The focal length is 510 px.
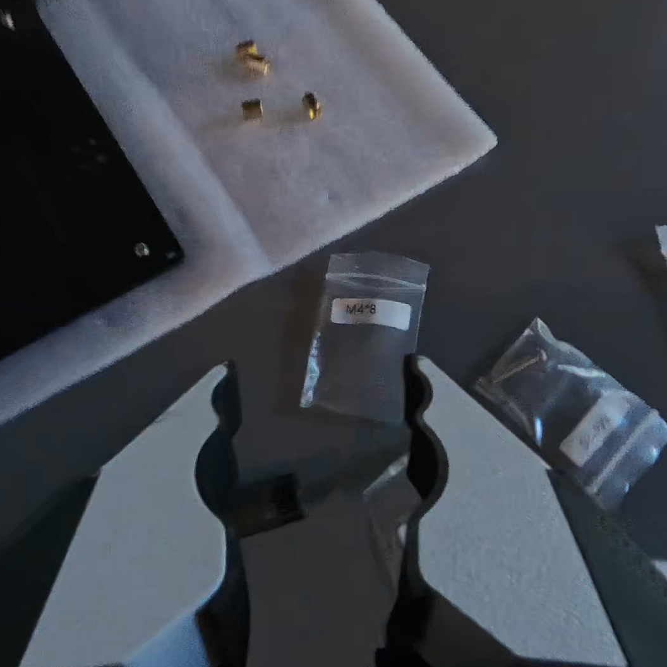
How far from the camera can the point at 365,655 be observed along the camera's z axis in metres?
0.15

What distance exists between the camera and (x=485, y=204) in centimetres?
22.0

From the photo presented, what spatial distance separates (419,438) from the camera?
10.1 centimetres

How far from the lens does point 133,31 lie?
261 millimetres

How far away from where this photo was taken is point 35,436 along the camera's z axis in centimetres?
18.3

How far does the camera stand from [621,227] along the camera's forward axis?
0.701ft

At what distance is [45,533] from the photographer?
76 mm

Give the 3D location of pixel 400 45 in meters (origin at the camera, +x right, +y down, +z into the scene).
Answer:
(0.030, -0.126, 0.252)

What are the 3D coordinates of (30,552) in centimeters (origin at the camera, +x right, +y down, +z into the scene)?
(-4.6, 3.4, 7.3)

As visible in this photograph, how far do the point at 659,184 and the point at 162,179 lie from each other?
206 mm

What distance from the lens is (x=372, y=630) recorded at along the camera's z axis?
6.02 inches

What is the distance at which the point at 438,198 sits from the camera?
22.2 centimetres

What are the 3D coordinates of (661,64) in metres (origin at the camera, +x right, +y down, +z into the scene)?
(0.145, -0.115, 0.248)
